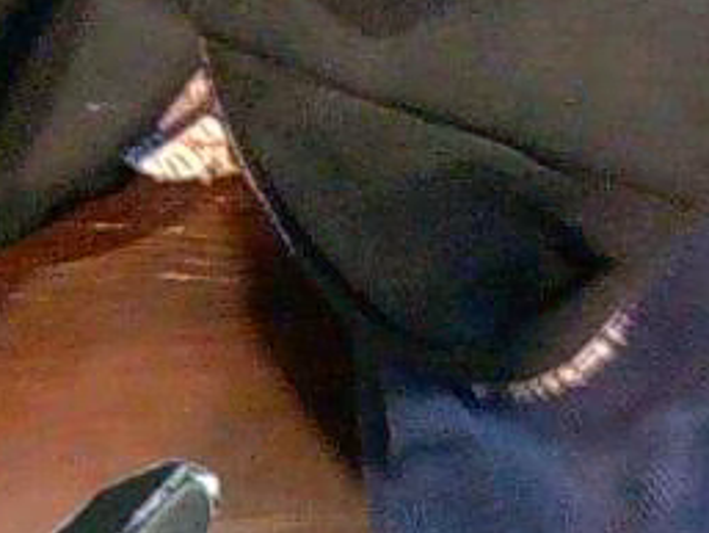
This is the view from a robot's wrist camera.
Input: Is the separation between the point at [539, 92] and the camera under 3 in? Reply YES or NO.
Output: NO
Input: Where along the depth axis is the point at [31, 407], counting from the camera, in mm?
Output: 204 mm
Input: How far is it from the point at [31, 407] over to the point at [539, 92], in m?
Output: 0.110 m
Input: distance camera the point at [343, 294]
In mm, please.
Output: 200 mm
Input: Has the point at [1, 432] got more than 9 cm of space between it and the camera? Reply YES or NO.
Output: YES
